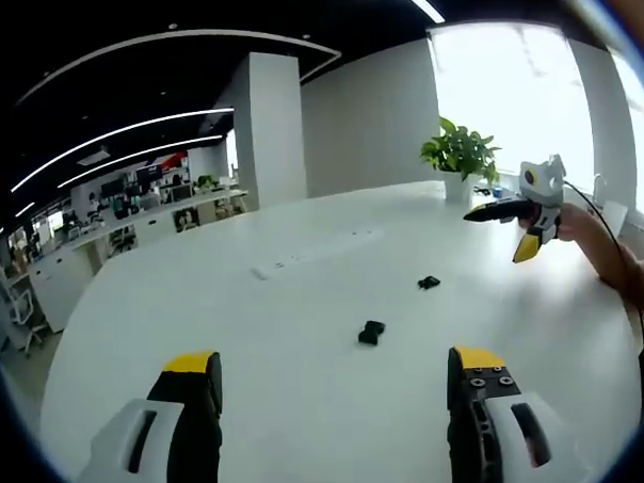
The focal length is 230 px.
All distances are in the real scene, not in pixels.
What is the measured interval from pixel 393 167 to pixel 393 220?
7.176 ft

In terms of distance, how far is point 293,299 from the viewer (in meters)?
0.274

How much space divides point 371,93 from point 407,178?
1.228 m

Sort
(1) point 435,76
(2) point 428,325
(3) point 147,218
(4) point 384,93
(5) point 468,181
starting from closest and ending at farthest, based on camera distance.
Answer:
(2) point 428,325, (5) point 468,181, (3) point 147,218, (1) point 435,76, (4) point 384,93

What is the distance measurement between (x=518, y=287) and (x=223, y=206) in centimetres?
388.0

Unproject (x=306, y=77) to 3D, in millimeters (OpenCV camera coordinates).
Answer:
(-270, -2643, 2933)

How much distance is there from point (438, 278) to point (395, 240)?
16.2 cm

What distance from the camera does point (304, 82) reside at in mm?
3150

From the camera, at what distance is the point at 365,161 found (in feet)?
9.122

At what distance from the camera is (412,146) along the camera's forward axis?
88.35 inches

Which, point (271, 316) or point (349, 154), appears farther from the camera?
point (349, 154)

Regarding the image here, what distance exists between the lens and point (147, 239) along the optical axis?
140.7 cm

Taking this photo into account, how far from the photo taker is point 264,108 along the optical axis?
2.198 metres

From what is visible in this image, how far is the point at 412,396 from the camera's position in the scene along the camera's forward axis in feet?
0.426

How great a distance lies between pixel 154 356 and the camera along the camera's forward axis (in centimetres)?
16.4

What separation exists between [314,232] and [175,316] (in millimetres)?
353

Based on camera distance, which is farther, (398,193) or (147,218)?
(147,218)

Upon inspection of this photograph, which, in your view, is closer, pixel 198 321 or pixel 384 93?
pixel 198 321

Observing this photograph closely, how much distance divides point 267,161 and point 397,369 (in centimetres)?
249.5

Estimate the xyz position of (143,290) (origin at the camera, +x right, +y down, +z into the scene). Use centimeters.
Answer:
(-31.5, 8.3, 29.9)

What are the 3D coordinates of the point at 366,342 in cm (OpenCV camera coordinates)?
(4.1, 9.4, 19.2)

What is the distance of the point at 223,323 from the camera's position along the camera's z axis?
8.92 inches

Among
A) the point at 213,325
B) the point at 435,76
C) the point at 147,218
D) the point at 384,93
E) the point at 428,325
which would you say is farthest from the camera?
the point at 384,93
